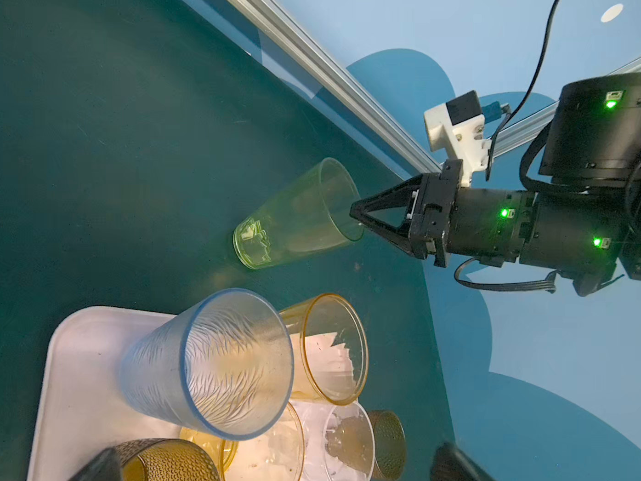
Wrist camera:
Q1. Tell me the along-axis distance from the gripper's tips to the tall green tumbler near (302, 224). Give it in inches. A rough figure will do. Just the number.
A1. 9

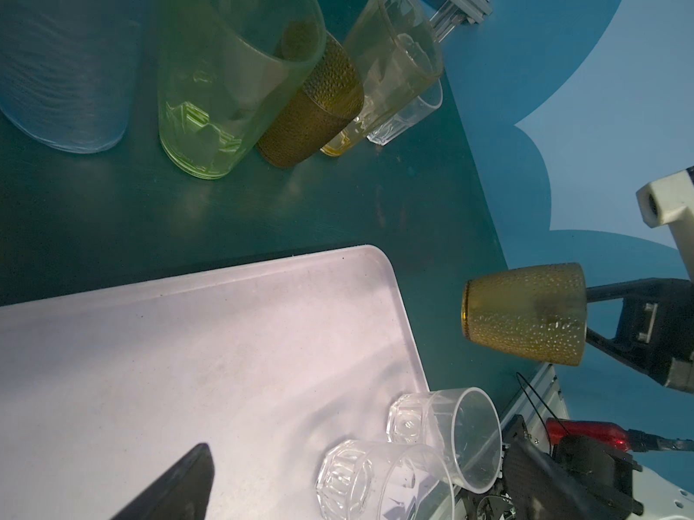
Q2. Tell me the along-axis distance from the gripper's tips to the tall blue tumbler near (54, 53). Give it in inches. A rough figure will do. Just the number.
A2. 4

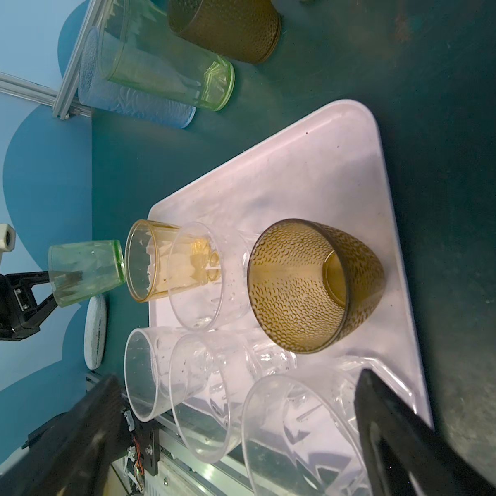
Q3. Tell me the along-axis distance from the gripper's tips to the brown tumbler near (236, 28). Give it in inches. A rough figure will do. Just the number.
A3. 10

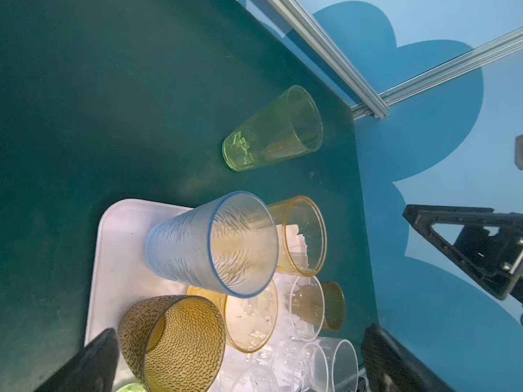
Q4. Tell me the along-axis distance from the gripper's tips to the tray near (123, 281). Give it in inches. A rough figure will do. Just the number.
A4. 5

